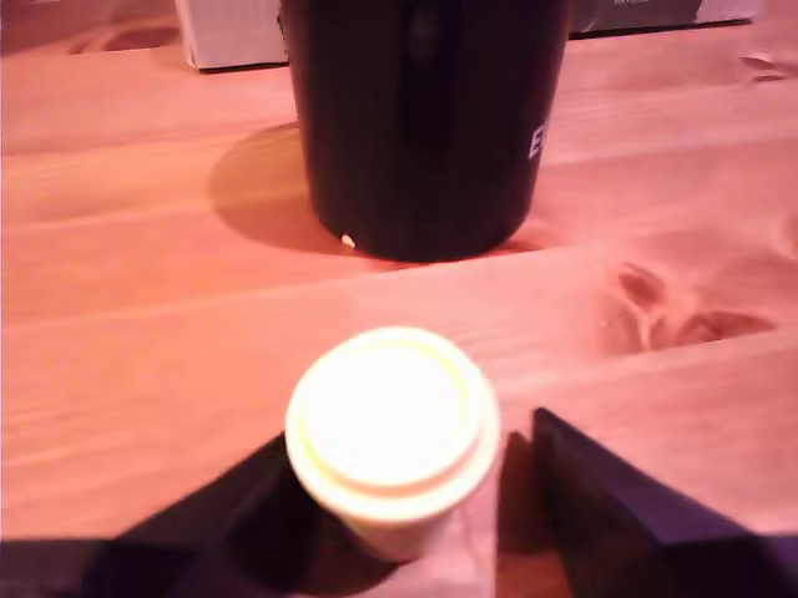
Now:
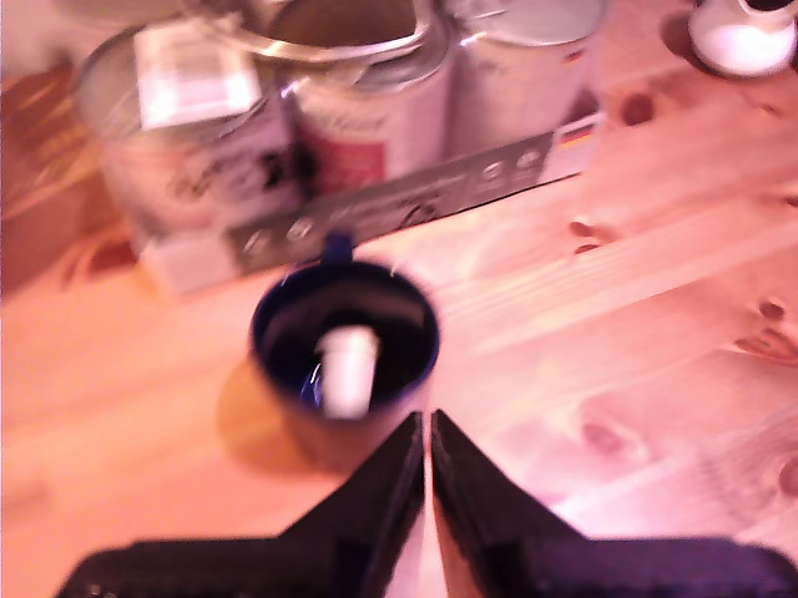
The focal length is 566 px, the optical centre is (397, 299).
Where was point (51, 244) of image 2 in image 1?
[71, 28]
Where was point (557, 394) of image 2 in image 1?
[747, 205]
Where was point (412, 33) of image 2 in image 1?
out of view
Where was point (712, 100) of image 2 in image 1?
out of view
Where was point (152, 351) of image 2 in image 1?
[148, 112]
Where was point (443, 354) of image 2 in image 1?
[557, 151]
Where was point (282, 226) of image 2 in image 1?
out of view
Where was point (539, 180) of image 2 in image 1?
[696, 11]
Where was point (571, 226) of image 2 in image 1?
[743, 60]
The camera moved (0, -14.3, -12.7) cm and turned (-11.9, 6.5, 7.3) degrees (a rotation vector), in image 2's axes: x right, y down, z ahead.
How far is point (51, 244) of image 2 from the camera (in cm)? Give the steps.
Same point in image 1: (71, 28)
Lens distortion: small
Corrected for the turn = (71, 28) rotated by (11.9, -6.5, -7.3) degrees = (-123, -107)
Disparity in y = -107 - 244 = -351 px
Pixels from centre = -107 - 299 = -406 px
Depth = (focal length · move down - pixels from centre · move ahead) / disparity = (566 · (-14.3) - (-406) · (-12.7)) / (-351) = (-8093.8 - 5156.2) / (-351) = -13250 / (-351) = 37.7 cm
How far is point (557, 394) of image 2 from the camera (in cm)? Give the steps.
Same point in image 1: (747, 205)
Lens distortion: small
Corrected for the turn = (747, 205) rotated by (11.9, -6.5, -7.3) degrees = (661, 47)
Disparity in y = 47 - 394 = -347 px
Pixels from centre = 47 - 299 = -252 px
Depth = (focal length · move down - pixels from centre · move ahead) / disparity = (566 · (-14.3) - (-252) · (-12.7)) / (-347) = (-8093.8 - 3200.4) / (-347) = -11294.2 / (-347) = 32.5 cm
